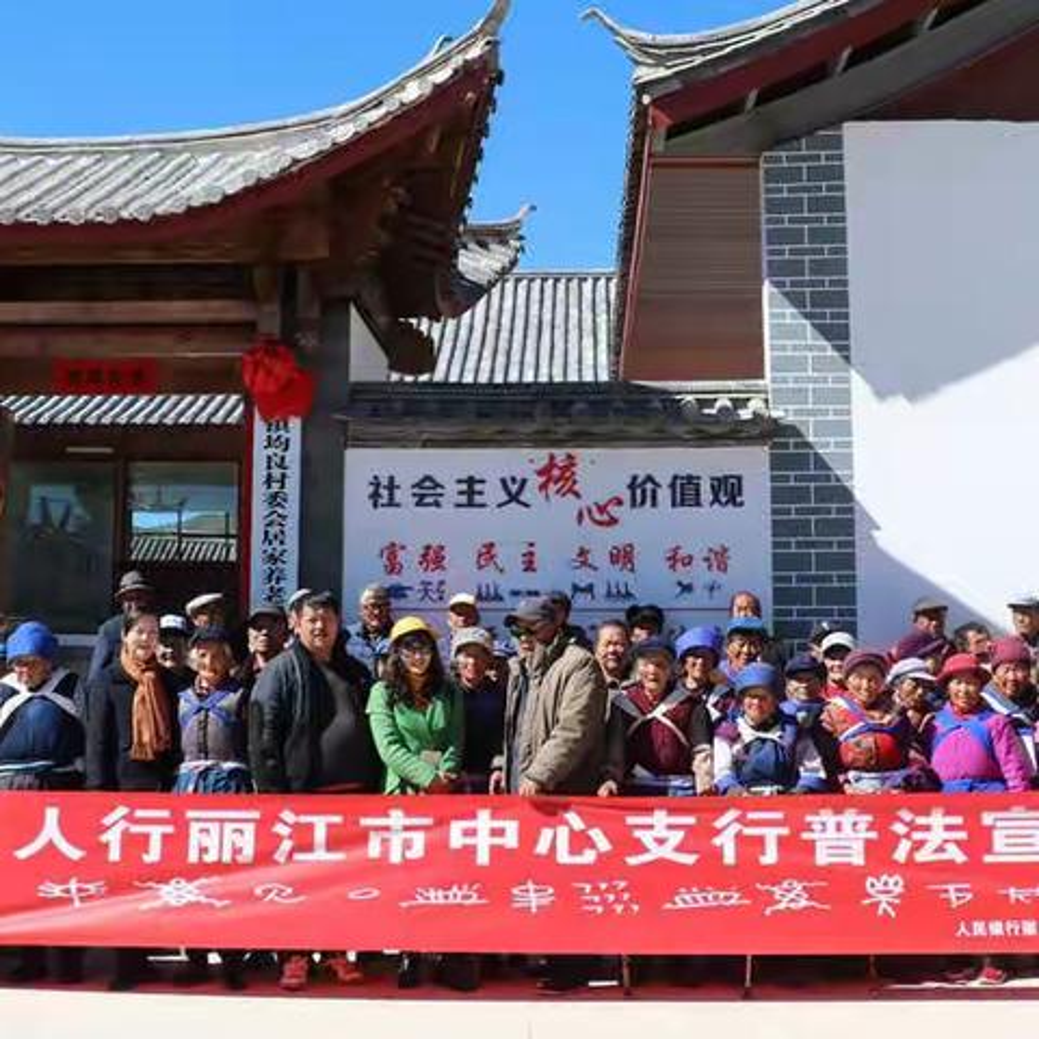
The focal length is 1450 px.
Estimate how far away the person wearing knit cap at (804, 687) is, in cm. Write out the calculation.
Edge pixels: (809, 653), (804, 730)
Physical size ≈ 32.5 cm
Size in the image = sqrt((809 - 804)^2 + (730 - 653)^2) = 77 px
Distance from the camera = focal length * physical size / size in the image = 1450 * 32.5 / 77 = 612.0 cm
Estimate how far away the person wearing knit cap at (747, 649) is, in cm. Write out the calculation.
Edge pixels: (740, 617), (732, 681)
Physical size ≈ 30.4 cm
Size in the image = sqrt((740 - 732)^2 + (681 - 617)^2) = 64 px
Distance from the camera = focal length * physical size / size in the image = 1450 * 30.4 / 64 = 688.8 cm
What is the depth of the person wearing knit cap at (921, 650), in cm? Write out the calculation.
Edge pixels: (896, 643), (947, 656)
Physical size ≈ 26.4 cm
Size in the image = sqrt((947 - 896)^2 + (656 - 643)^2) = 53 px
Distance from the camera = focal length * physical size / size in the image = 1450 * 26.4 / 53 = 722.3 cm
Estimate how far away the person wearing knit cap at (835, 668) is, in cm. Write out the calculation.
Edge pixels: (847, 632), (826, 697)
Physical size ≈ 33.3 cm
Size in the image = sqrt((847 - 826)^2 + (697 - 632)^2) = 68 px
Distance from the camera = focal length * physical size / size in the image = 1450 * 33.3 / 68 = 710.1 cm
